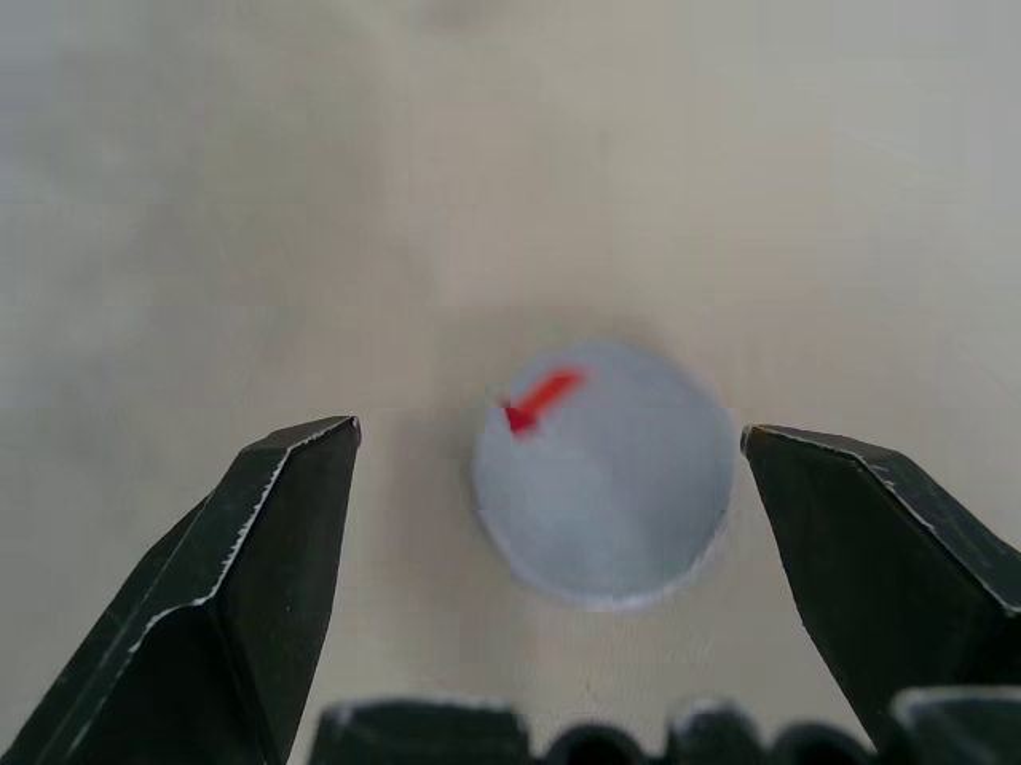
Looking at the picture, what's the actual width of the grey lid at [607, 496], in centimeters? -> 4.7 centimeters
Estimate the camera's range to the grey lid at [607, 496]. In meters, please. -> 0.114 meters
